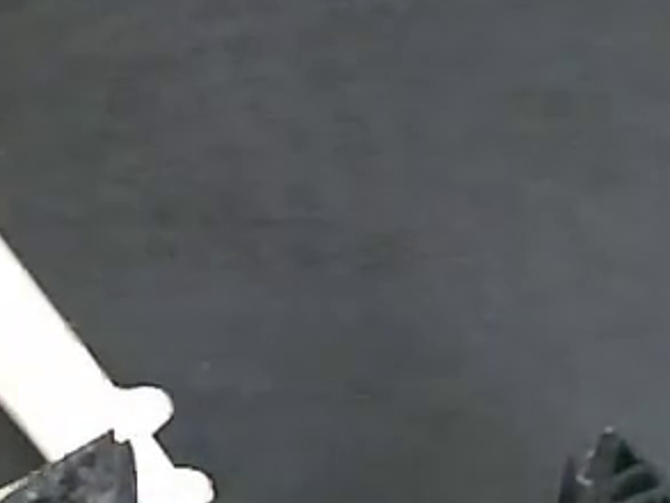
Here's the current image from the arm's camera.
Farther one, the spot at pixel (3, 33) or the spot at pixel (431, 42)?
The spot at pixel (431, 42).
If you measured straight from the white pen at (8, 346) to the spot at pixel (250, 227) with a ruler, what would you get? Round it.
4 cm.
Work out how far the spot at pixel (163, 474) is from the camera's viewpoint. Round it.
16 cm.
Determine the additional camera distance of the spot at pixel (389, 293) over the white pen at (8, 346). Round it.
3 cm.
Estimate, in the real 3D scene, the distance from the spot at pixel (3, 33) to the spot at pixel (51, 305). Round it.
4 cm.
